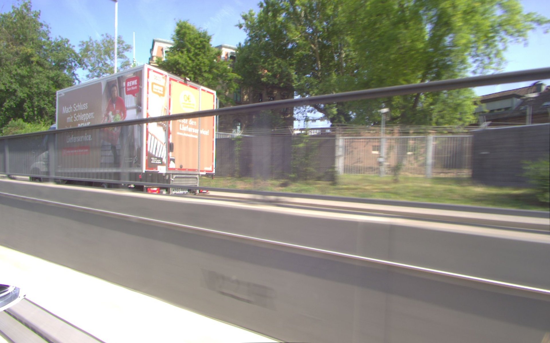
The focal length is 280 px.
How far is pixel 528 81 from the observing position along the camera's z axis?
178cm

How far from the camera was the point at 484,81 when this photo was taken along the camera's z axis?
1864 mm

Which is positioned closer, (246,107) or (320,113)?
(320,113)

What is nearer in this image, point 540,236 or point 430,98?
point 430,98

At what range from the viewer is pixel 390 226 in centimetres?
537

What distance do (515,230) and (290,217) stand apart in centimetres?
444

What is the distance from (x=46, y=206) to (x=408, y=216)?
759 cm

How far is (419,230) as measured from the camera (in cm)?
508

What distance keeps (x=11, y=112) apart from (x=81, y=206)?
36.2 meters

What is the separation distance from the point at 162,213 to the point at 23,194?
14.4ft

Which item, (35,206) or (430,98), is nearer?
(430,98)

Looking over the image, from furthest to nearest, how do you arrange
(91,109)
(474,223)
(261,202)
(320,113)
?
1. (91,109)
2. (474,223)
3. (261,202)
4. (320,113)

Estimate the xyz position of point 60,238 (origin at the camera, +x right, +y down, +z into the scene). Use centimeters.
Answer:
(-366, 101, 480)

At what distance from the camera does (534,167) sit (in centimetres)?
735

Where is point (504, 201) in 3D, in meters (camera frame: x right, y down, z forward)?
(6.09, 0.64, 7.47)

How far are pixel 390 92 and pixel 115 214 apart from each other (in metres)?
3.74

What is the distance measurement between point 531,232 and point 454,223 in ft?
4.14

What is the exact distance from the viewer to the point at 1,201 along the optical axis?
642 centimetres

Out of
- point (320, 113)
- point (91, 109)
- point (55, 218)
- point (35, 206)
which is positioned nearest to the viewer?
point (320, 113)

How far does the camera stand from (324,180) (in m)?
11.3

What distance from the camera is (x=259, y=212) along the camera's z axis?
8.54ft

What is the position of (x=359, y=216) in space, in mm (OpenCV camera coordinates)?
(1973, 901, 6629)

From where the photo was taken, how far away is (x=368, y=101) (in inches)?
91.5
